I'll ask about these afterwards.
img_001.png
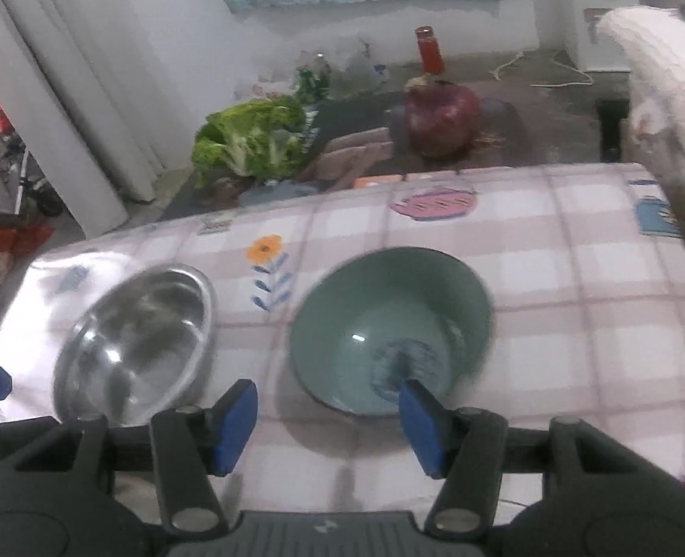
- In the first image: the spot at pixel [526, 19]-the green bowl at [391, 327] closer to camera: The green bowl at [391, 327]
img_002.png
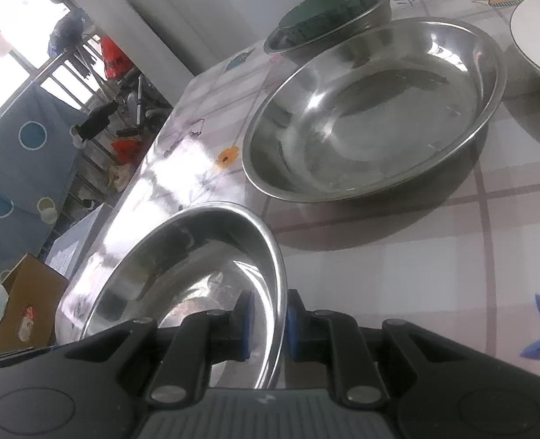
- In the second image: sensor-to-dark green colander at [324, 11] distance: 28.0 centimeters
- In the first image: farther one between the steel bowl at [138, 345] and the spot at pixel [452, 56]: The spot at pixel [452, 56]
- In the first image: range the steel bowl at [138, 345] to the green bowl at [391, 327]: 22.0 centimeters
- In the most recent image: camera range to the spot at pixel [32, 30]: 196.1 centimeters
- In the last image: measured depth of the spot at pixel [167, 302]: 20.1 centimeters
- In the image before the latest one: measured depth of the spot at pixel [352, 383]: 26.8 centimeters
